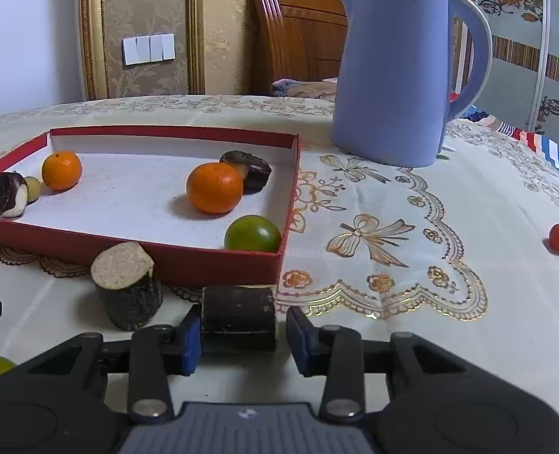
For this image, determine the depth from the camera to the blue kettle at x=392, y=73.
32.5cm
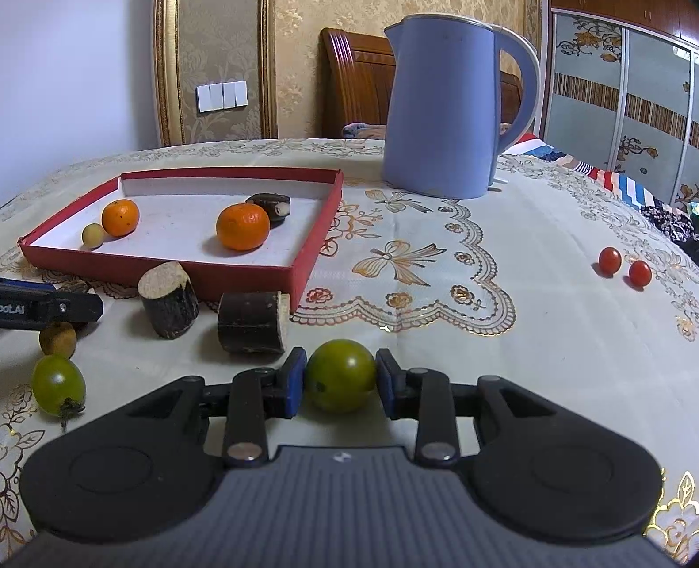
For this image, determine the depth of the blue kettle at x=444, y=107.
32.8cm
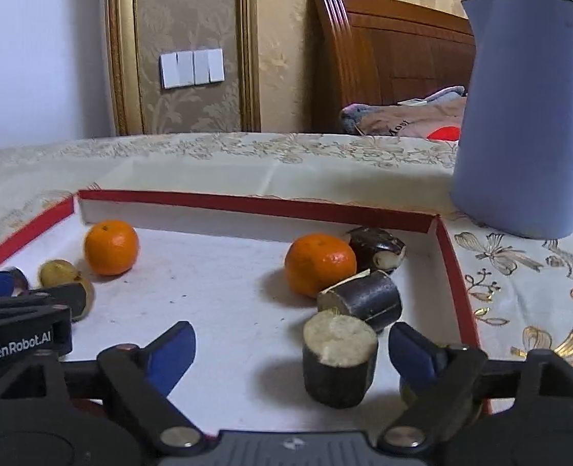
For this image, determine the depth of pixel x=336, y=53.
105.7cm
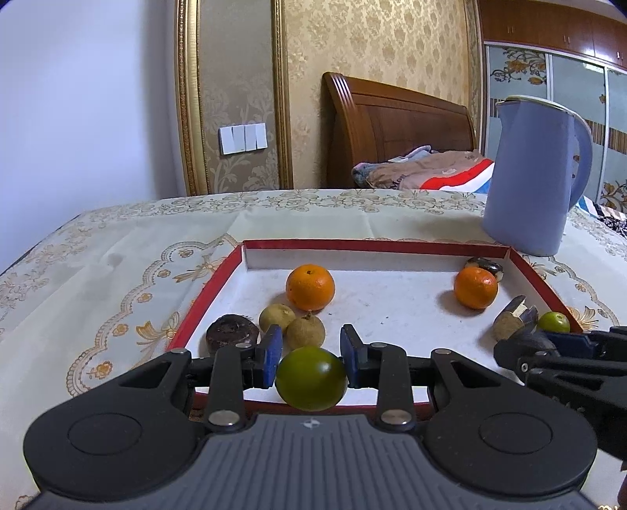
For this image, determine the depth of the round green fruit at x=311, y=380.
11.5cm
